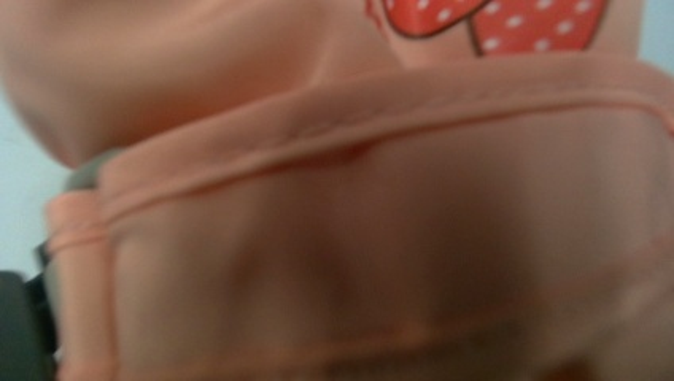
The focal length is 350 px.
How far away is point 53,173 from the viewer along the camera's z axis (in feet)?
0.362

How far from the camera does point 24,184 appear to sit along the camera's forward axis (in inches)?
4.33

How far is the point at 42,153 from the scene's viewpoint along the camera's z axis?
4.43 inches

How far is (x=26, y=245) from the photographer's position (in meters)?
0.105

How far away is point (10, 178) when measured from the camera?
4.35 inches
